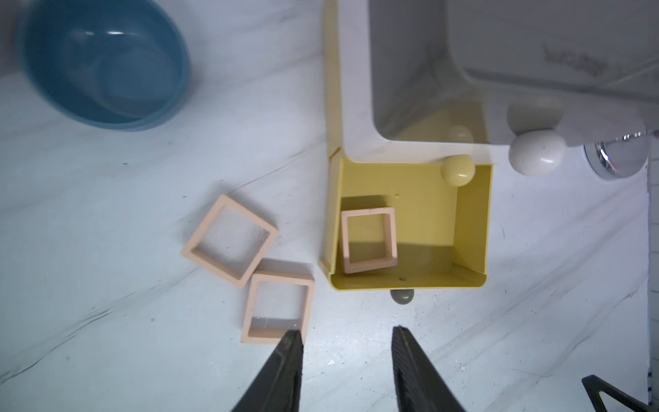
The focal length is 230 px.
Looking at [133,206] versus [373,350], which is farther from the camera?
[373,350]

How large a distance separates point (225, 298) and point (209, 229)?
0.238ft

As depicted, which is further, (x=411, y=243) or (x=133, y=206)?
(x=411, y=243)

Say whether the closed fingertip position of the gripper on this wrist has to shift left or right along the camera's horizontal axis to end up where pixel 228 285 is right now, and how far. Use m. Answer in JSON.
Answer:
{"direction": "left", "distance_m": 0.122}

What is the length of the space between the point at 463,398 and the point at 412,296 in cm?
20.6

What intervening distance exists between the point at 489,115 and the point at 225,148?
0.24 meters

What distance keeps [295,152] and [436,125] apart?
182 mm

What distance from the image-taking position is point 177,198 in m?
0.24

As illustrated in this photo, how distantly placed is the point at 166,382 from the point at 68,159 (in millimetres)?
225

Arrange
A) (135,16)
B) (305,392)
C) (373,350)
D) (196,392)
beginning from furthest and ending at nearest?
(373,350) > (305,392) > (196,392) > (135,16)

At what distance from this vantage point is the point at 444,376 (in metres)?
0.33

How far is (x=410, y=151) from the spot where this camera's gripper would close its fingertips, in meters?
0.13

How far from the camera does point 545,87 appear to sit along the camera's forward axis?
8.9 centimetres

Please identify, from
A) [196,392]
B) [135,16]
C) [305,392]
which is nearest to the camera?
[135,16]

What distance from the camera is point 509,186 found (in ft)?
1.19

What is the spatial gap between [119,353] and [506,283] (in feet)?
1.64

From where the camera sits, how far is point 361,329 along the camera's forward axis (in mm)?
298

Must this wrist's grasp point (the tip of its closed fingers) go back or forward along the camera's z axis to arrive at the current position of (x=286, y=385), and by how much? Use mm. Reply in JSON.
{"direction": "back", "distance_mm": 24}

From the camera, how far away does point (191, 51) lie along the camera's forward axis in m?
0.24

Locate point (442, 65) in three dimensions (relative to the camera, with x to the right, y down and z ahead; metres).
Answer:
(0.037, -0.048, 0.084)

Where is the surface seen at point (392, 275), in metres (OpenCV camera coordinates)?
(0.068, 0.082, 0.296)

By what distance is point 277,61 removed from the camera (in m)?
0.26

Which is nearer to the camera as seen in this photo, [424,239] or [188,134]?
[188,134]

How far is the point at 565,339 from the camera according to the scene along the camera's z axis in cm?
40.2

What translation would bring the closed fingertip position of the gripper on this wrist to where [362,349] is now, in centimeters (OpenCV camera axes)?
(2.9, 12.2, 20.4)

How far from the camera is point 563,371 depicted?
401mm

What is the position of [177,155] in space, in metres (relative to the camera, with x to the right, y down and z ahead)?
(-0.167, -0.050, 0.238)
